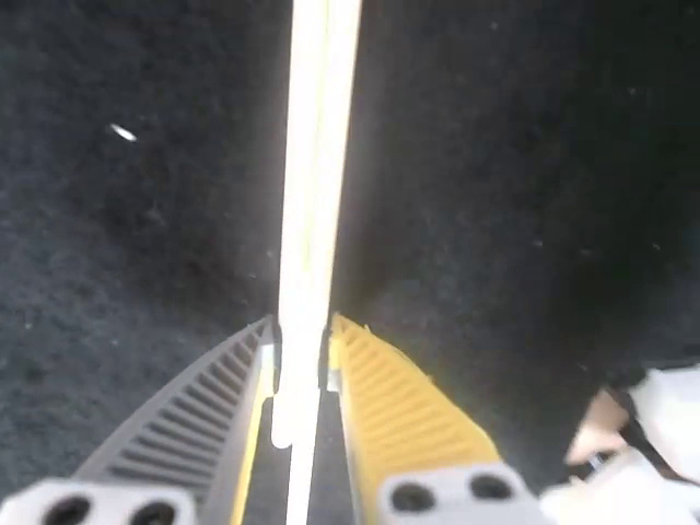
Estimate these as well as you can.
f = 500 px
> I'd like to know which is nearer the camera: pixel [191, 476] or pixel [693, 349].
pixel [191, 476]
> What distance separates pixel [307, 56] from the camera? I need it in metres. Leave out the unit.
0.097
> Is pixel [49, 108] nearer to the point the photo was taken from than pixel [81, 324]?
yep
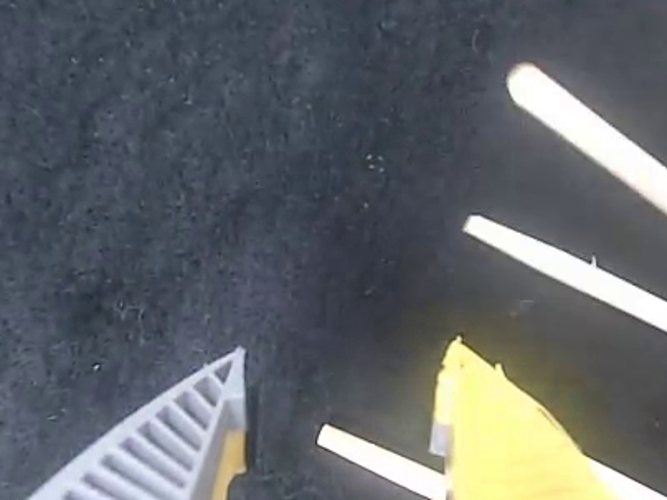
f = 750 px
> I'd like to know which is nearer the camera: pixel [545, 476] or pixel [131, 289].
pixel [545, 476]
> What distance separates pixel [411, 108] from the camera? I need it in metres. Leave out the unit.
0.153
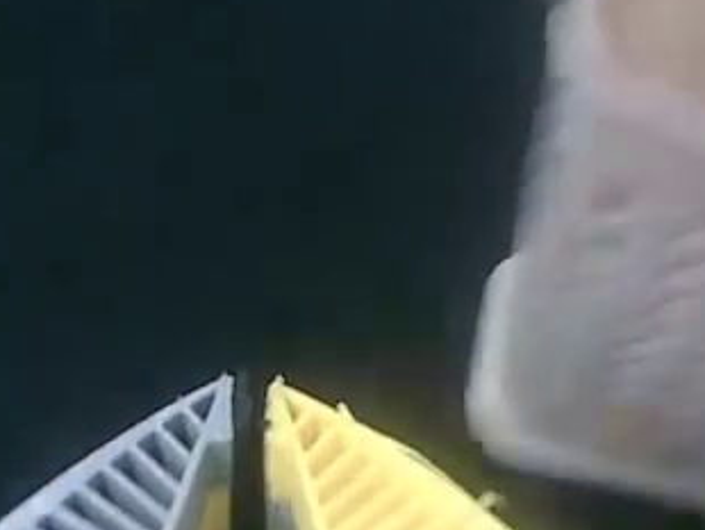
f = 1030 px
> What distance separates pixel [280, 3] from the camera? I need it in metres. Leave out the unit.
0.369
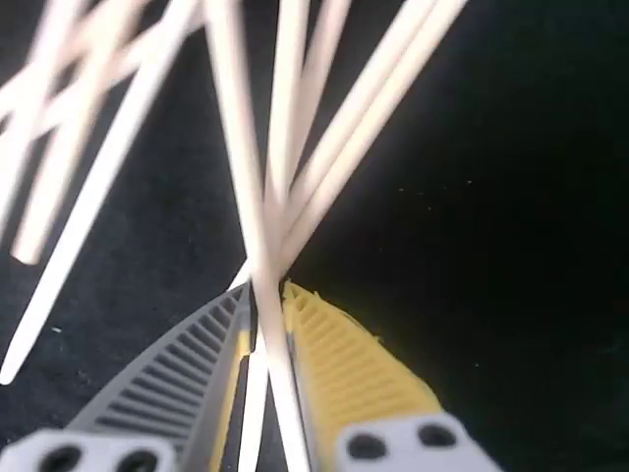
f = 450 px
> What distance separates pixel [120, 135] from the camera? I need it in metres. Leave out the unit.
0.127
